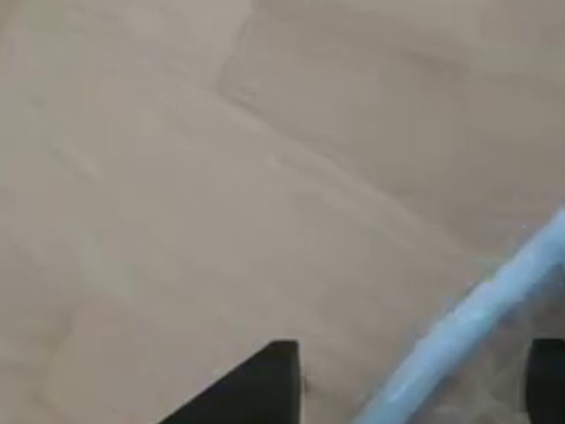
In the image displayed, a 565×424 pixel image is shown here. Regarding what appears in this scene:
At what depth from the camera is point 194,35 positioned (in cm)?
14.1

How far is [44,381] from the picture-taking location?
0.151 metres

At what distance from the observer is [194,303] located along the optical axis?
136 mm

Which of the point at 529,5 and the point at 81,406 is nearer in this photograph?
the point at 529,5

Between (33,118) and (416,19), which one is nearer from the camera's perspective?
(416,19)

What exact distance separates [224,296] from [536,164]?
5.8cm

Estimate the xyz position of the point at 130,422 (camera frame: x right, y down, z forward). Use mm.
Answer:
(-28, 39, 140)

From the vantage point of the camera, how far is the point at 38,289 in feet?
0.503

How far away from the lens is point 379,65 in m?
0.124

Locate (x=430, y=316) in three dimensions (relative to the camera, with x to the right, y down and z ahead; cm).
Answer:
(2.3, 1.7, 11.6)

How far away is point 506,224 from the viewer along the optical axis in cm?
11.2

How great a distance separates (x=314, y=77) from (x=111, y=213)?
0.048m

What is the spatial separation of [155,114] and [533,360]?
8.2cm

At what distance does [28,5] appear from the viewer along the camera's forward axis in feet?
0.528

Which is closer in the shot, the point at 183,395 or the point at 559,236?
the point at 559,236

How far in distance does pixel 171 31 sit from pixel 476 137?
62mm

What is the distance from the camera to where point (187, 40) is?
142mm

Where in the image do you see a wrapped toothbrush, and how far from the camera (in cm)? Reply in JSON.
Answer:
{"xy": [526, 293], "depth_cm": 10.9}
